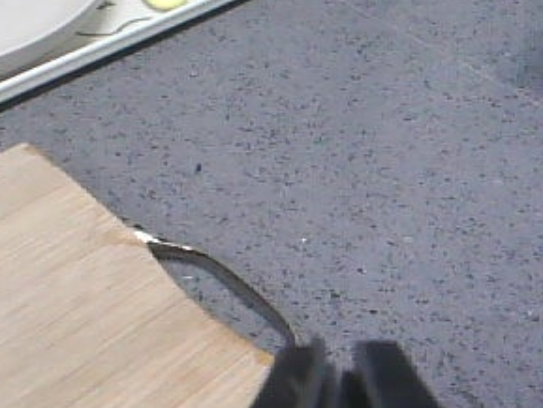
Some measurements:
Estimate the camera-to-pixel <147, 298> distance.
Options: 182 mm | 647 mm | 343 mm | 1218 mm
343 mm
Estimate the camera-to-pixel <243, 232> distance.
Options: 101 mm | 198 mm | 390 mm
390 mm
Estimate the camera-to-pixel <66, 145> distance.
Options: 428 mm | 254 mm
428 mm
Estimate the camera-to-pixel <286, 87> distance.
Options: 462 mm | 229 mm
462 mm
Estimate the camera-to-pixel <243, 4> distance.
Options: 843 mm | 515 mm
515 mm
